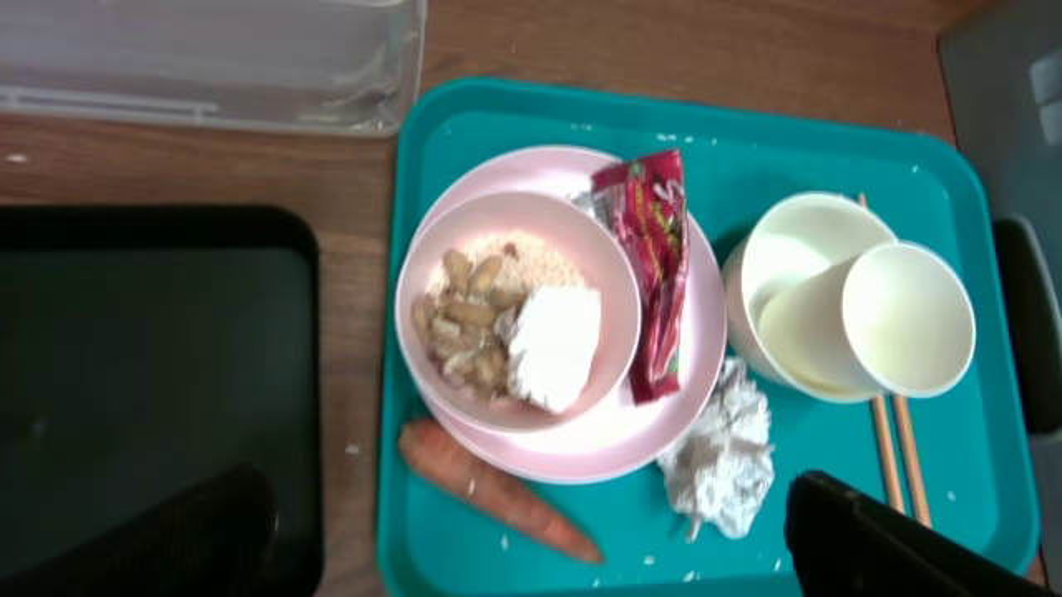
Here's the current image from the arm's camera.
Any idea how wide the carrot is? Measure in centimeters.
2.2 cm.
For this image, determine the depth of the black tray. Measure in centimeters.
26.7 cm.
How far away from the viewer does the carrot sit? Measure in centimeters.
26.0 cm.
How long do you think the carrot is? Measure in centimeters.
11.8 cm.
